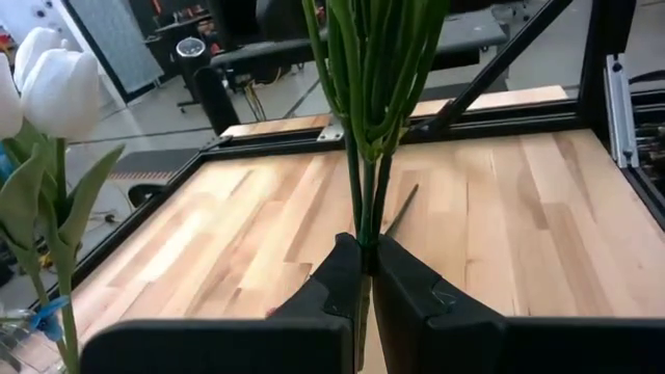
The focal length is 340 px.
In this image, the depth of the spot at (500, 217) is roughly 400 mm.
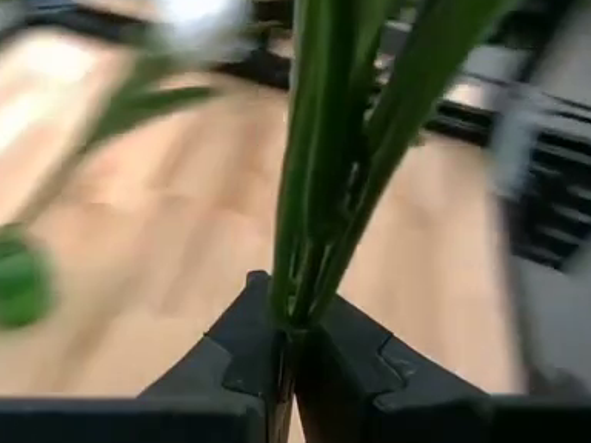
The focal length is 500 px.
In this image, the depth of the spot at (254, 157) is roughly 627 mm.
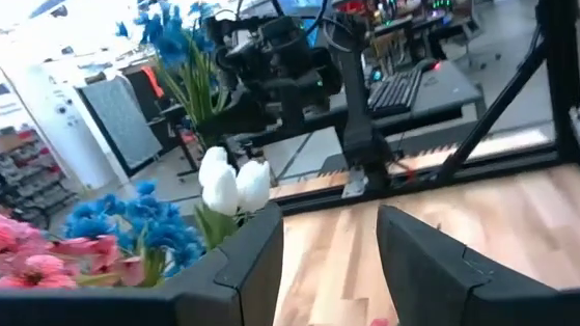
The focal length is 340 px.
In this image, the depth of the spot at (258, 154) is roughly 1263 mm.
